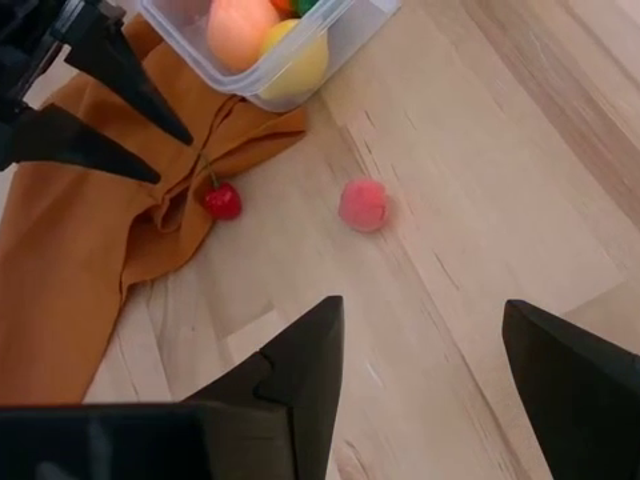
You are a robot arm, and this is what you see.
The true width of the small pink ball at (363, 206) is 0.029 metres.
The orange ball at (234, 46) lies at roughly 0.290 metres from the camera.
From where the picture was taken, the small pink ball at (363, 206) is about 0.252 metres away.
